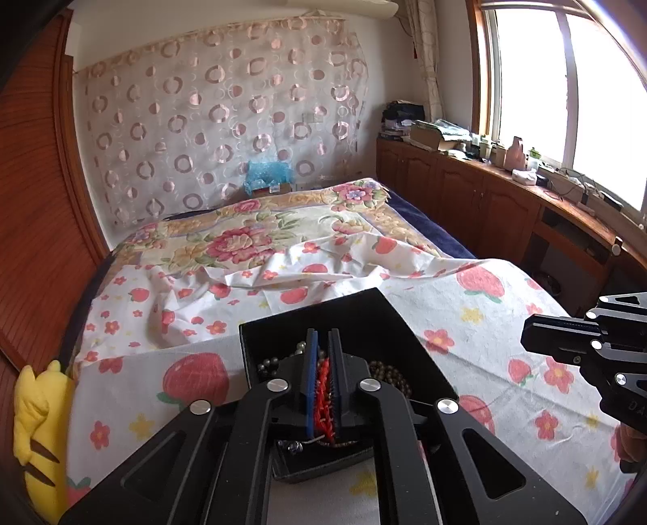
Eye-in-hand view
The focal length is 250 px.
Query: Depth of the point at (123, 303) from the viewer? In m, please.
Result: roughly 0.599 metres
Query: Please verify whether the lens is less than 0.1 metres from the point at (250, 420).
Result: yes
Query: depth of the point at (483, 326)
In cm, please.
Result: roughly 24.4 centimetres
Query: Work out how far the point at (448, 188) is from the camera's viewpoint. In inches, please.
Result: roughly 54.4 inches
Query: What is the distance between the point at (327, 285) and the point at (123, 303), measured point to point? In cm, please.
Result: roughly 64.9 centimetres
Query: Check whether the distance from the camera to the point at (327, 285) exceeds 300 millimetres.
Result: yes
